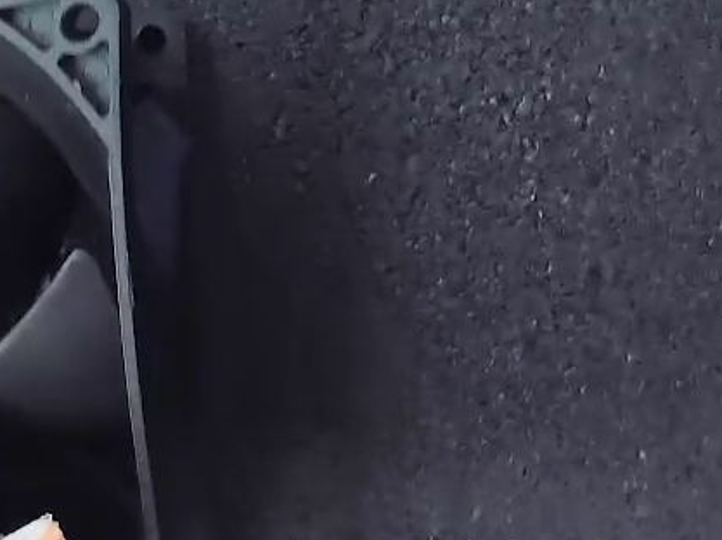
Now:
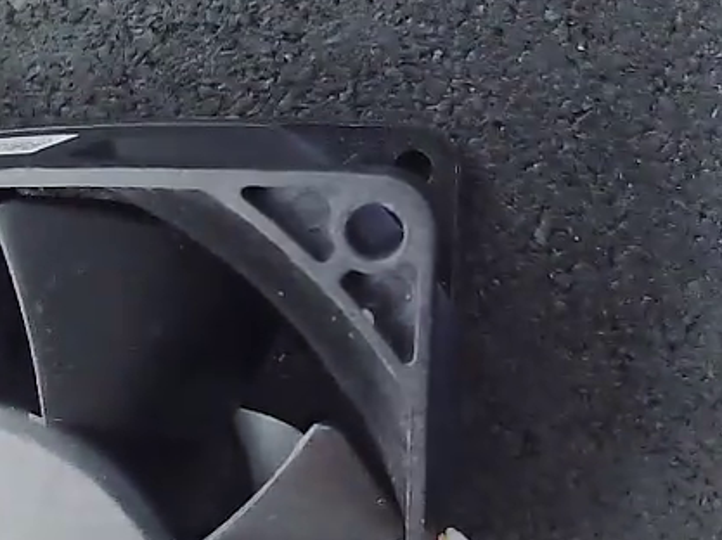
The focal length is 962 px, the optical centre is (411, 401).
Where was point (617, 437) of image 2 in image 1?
[361, 300]
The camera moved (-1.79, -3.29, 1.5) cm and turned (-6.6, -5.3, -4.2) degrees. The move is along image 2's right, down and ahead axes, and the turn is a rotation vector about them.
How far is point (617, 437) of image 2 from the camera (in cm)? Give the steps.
Match in image 1: (361, 300)
Lens distortion: small
With the camera's turn undone = (361, 300) rotated by (6.6, 5.3, 4.2) degrees = (462, 186)
Parallax in y = 186 - 437 = -251 px
Pixels from centre = 186 - 401 = -215 px
Depth = (focal length * move down - pixels from centre * move ahead) / parallax = (962 * (-3.29) - (-215) * 1.5) / (-251) = (-3164.98 - (-322.5)) / (-251) = -2842.48 / (-251) = 11.3 cm
